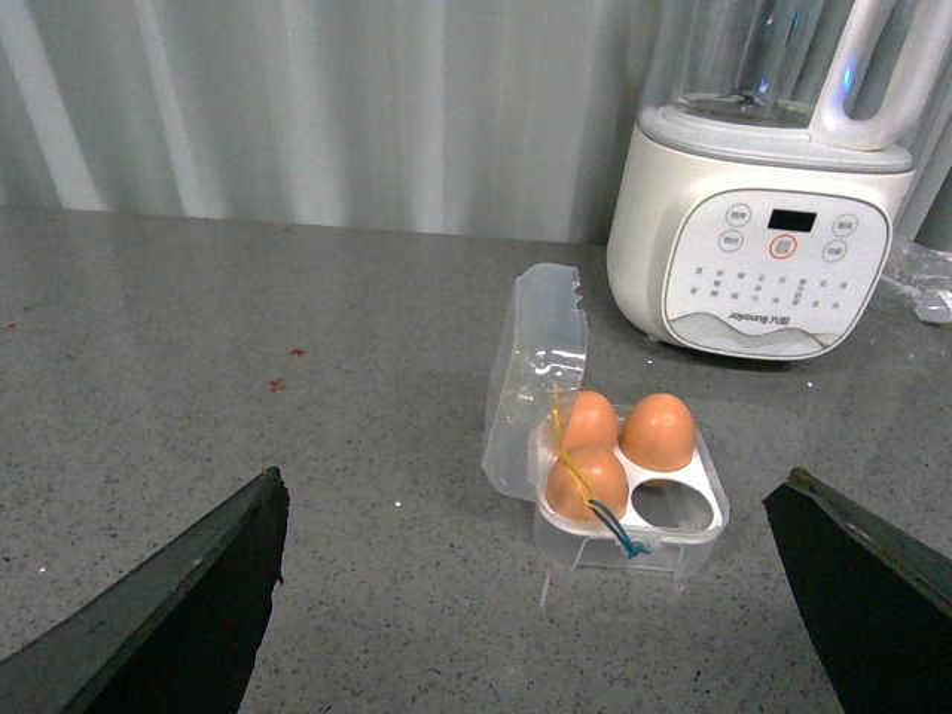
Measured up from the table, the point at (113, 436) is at 0 millimetres.
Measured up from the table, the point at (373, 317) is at 0 millimetres.
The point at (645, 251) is 91 millimetres above the table.
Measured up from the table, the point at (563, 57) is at 207 millimetres.
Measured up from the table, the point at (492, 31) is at 227 millimetres.
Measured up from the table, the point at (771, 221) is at 132 millimetres.
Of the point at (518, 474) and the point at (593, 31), the point at (593, 31) is higher.
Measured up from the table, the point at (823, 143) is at 177 millimetres.
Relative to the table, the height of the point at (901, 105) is 206 millimetres.
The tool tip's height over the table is 179 millimetres.
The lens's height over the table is 250 millimetres.
